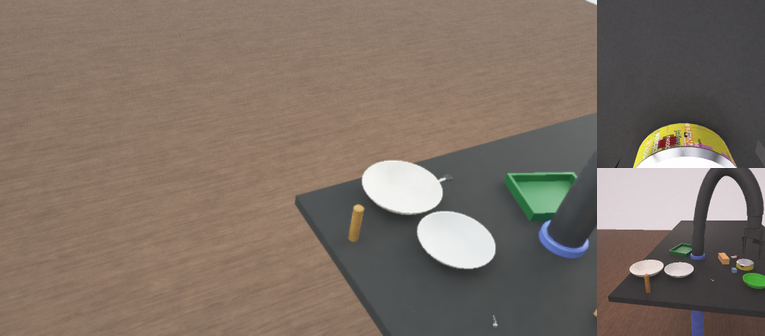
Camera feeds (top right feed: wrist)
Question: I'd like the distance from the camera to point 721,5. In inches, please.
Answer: Close to 3.7 inches.

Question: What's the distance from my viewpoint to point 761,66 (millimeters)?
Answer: I'd say 109 millimeters.

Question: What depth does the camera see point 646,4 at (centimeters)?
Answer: Around 9.1 centimeters.

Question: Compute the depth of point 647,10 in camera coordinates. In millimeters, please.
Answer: The depth is 92 millimeters.

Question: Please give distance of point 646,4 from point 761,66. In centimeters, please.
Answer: I get 9.3 centimeters.

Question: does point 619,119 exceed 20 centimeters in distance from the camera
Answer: No

